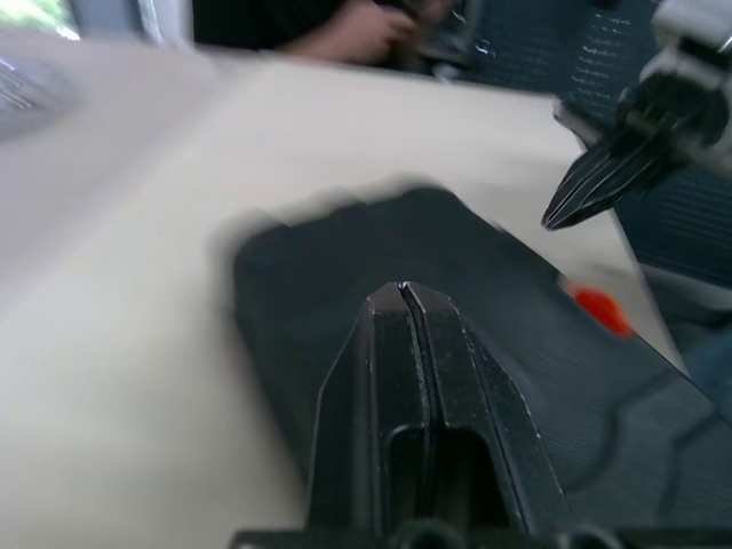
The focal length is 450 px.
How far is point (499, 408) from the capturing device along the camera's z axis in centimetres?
6.2

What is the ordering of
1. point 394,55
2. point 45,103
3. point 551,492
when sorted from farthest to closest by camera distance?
1. point 394,55
2. point 45,103
3. point 551,492

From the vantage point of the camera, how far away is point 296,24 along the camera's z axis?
2.834 ft

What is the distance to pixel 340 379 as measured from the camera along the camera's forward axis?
0.067m

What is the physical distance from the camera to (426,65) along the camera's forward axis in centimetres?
86.7

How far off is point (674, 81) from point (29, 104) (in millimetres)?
574

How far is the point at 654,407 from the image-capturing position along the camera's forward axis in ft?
0.542

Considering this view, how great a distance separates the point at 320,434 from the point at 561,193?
0.251 meters

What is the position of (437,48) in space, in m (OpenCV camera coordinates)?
(0.138, -0.437, 0.859)

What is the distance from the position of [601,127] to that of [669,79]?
0.044 metres

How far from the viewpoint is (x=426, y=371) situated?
6.5cm

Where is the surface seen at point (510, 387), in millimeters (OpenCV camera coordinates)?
(21, 16, 66)

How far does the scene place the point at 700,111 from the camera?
0.790ft

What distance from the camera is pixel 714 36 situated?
234 mm

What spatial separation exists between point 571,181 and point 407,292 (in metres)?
0.224

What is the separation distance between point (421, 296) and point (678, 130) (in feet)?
0.806

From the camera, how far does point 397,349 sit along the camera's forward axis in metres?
0.068

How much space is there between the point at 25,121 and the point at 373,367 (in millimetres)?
534

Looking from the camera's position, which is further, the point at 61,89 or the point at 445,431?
the point at 61,89

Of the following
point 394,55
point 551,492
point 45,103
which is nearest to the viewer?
point 551,492

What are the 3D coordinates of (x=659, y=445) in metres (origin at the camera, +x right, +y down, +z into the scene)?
(0.101, 0.058, 0.154)

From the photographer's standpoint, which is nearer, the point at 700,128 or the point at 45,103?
the point at 700,128
